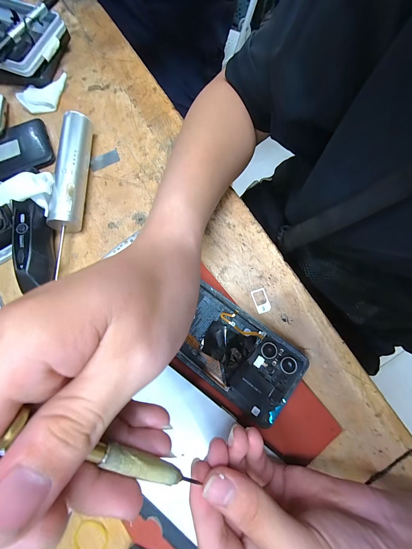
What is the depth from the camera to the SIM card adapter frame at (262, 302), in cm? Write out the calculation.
Edges: (256, 289), (265, 313)
Real span across the line of sight: about 2.7 cm
Apparent span = sqrt((265 - 256)^2 + (313 - 289)^2) = 26 px
Focal length: about 240 px
Distance from the camera = focal length * real span / apparent span = 240 * 2.7 / 26 = 24.9 cm
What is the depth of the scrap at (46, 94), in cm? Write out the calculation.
Edges: (15, 97), (67, 76)
Real span across the line of sight: about 7.7 cm
Apparent span = sqrt((67 - 15)^2 + (97 - 76)^2) = 56 px
Distance from the camera = focal length * real span / apparent span = 240 * 7.7 / 56 = 33.0 cm
